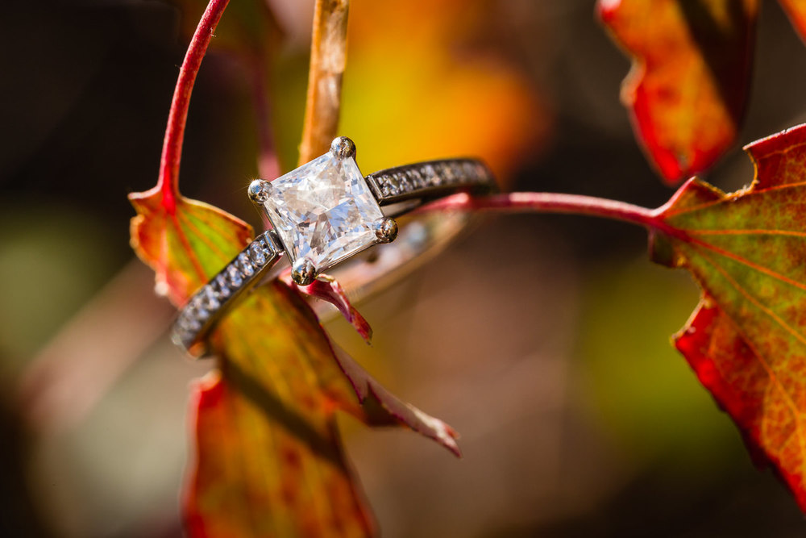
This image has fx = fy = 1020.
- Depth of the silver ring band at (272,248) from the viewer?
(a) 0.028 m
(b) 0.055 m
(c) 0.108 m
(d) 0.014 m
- b
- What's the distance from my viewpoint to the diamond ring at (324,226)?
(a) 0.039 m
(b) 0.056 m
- b
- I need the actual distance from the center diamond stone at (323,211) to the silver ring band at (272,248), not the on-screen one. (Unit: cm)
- 0.3 cm
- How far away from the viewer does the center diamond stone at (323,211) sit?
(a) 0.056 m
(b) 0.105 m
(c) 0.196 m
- a
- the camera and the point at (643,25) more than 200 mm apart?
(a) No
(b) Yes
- a
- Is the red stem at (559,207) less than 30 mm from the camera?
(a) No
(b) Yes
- a
